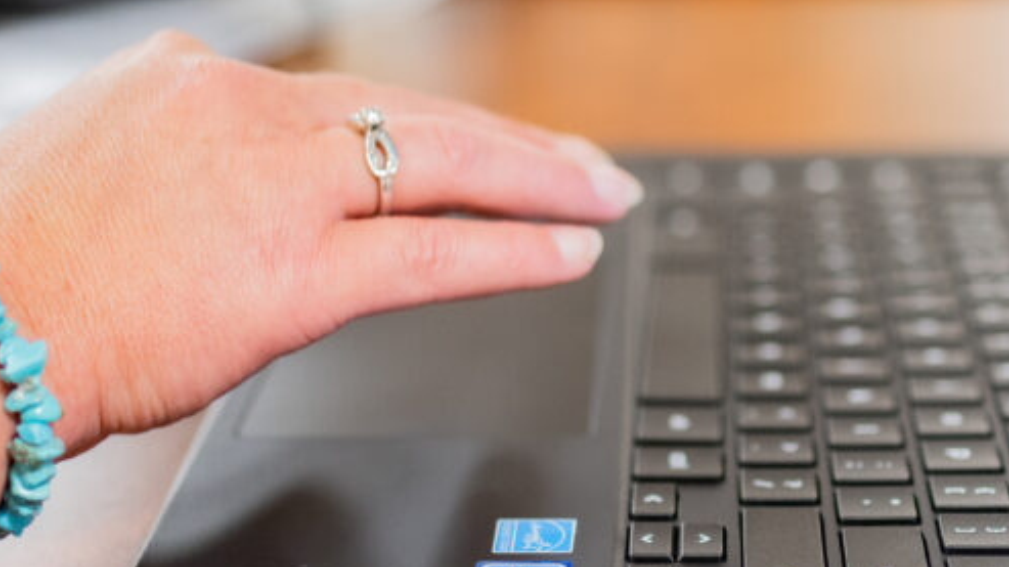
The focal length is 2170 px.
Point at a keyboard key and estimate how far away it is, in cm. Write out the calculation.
Position in the image: (684, 340)
Opposite edges: (682, 400), (686, 273)
Apparent size = sqrt((686 - 682)^2 + (400 - 273)^2) = 127 px
Real size: about 3.0 cm
Distance from the camera = focal length * real size / apparent size = 2170 * 3.0 / 127 = 51.3 cm
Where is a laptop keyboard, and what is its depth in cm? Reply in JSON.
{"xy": [887, 402], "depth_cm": 47.3}
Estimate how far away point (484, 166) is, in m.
0.49
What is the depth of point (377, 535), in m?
0.43
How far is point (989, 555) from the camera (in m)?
0.42
